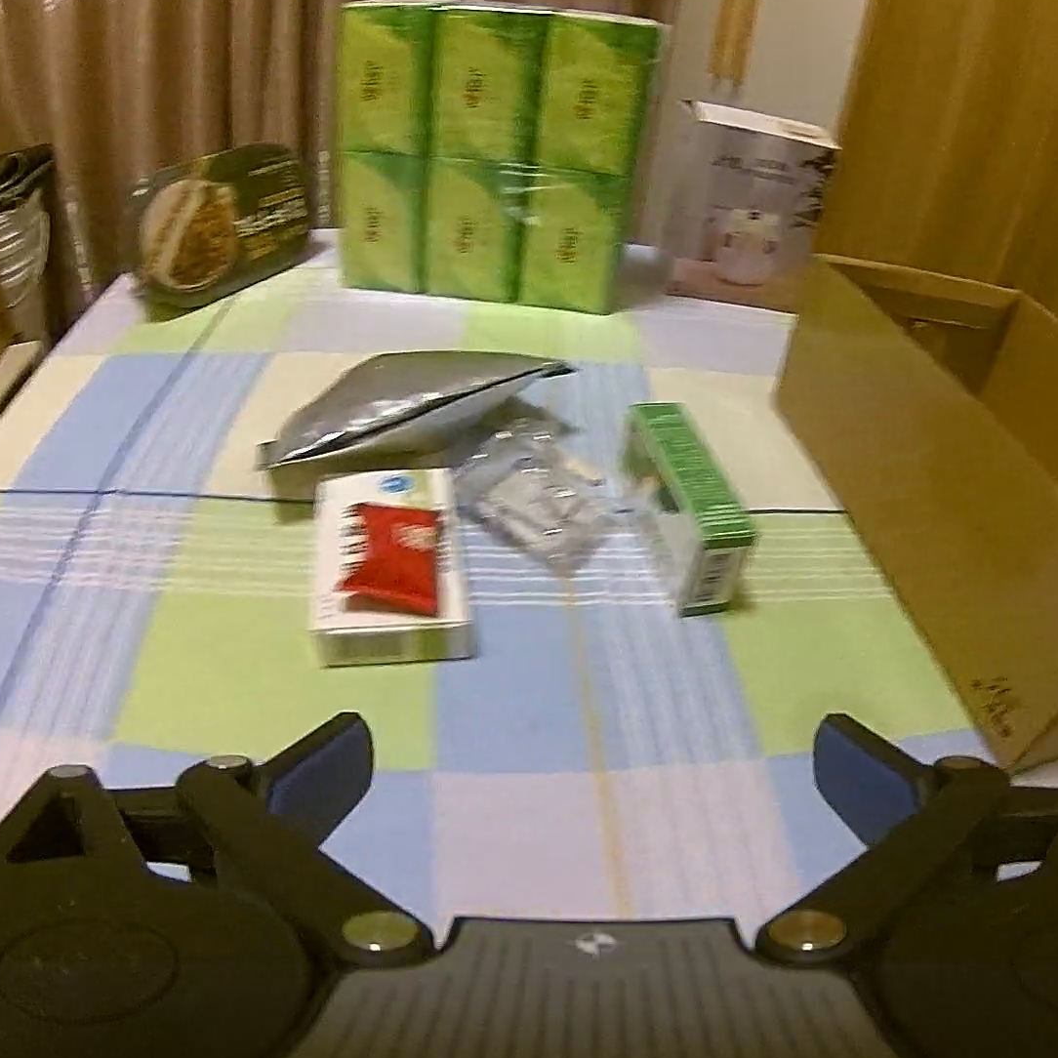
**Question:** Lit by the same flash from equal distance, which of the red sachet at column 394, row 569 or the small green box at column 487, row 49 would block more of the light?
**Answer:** the small green box

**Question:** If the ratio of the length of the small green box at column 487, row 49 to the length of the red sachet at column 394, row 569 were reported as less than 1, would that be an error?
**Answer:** yes

